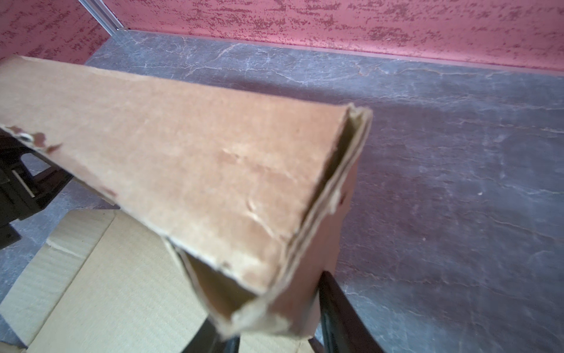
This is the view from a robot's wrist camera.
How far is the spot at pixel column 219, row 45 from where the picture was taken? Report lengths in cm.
38.0 cm
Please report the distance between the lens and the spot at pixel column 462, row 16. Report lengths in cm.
21.5 cm
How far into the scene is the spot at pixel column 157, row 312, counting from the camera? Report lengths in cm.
19.4 cm
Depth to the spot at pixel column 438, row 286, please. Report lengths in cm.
15.4 cm
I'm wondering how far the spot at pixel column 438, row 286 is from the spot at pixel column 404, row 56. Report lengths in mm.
246 mm
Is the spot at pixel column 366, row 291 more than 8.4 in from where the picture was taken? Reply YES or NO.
NO
